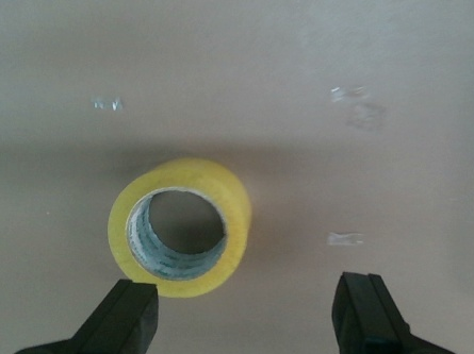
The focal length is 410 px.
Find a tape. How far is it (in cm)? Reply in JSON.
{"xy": [181, 274], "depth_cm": 34.0}
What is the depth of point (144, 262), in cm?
33.5
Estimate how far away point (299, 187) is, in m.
0.366
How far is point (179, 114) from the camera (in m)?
0.357
